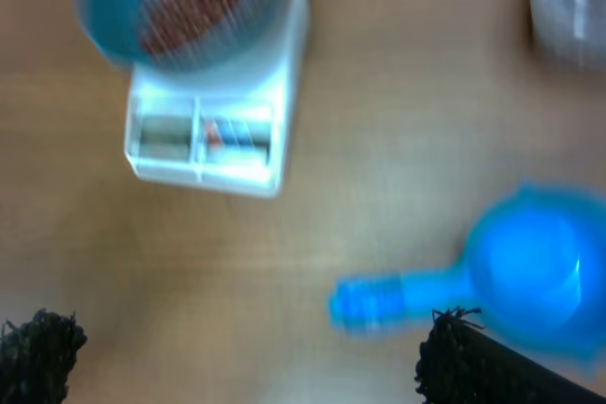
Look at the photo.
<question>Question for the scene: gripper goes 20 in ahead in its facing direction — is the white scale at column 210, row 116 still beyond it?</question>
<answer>no</answer>
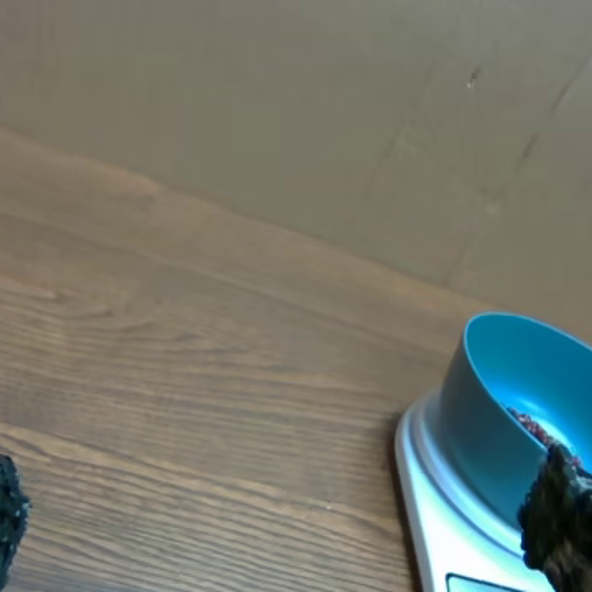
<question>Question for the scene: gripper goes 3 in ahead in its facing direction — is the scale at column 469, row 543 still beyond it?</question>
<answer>yes</answer>
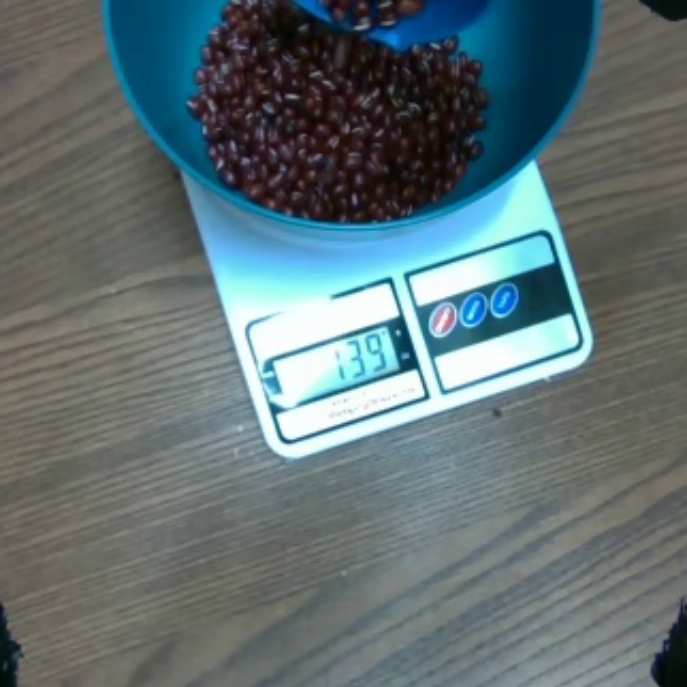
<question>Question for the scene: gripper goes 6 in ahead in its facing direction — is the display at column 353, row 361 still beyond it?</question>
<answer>yes</answer>
